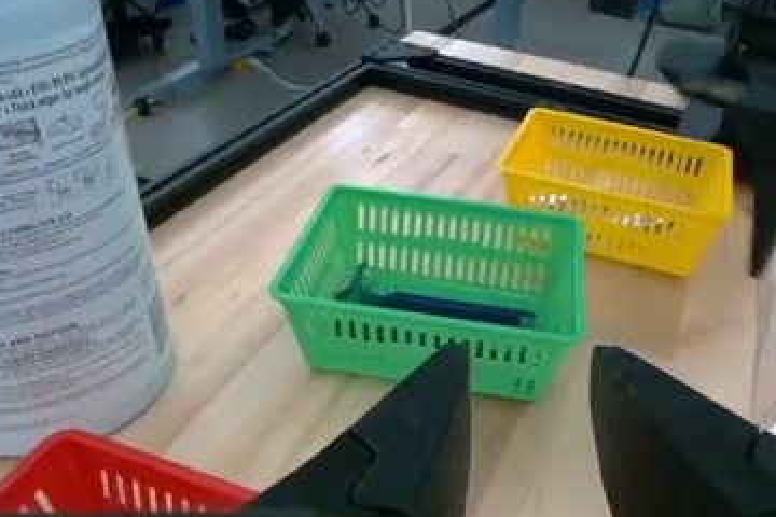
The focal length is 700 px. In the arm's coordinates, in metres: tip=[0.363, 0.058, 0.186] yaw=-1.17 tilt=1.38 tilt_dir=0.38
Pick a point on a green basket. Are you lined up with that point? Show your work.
Green basket: pixel (434, 246)
Where the gripper would land if lowered vertically: below the image
Error right in the image ≈ -0.019 m
Error up in the image ≈ 0.284 m
Image right, in the arm's axes = (cos(yaw), sin(yaw)) = (cos(-1.17), sin(-1.17)) = (0.390, -0.921)
Image up, in the arm's axes = (-sin(yaw), cos(yaw)) = (0.921, 0.390)
Move = error right × image right + error up × image up = -0.019 × (0.390, -0.921) + 0.284 × (0.921, 0.390) = (0.254, 0.128) m
Target = tip + move = (0.363, 0.058) + (0.254, 0.128) = (0.617, 0.186) m
Length of the move = √(0.254² + 0.128²) = 0.284 m
Lined up (within 0.02 m)? 0.284 ≥ 0.02, so no
